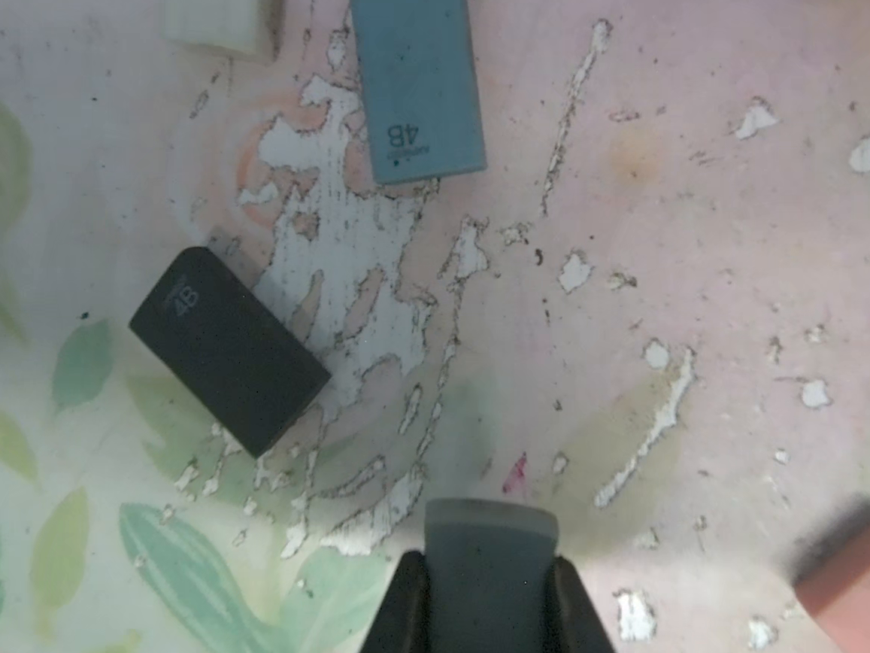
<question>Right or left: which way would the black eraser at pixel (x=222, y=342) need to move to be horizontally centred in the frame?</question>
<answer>right</answer>
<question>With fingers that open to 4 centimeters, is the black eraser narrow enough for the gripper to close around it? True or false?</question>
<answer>True.</answer>
